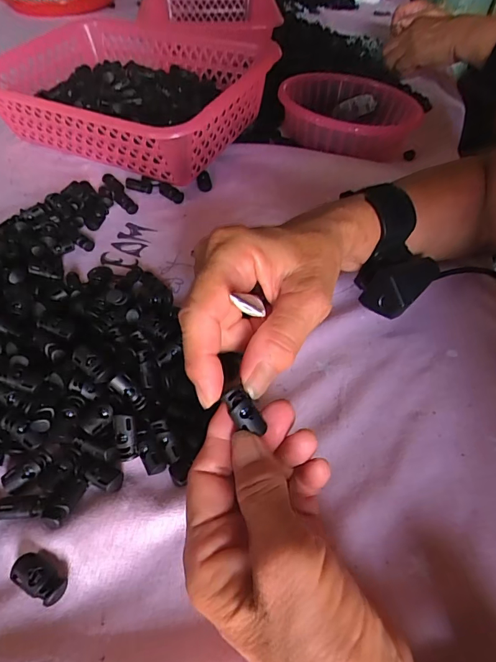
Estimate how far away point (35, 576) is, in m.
0.201
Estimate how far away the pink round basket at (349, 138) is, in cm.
50.0
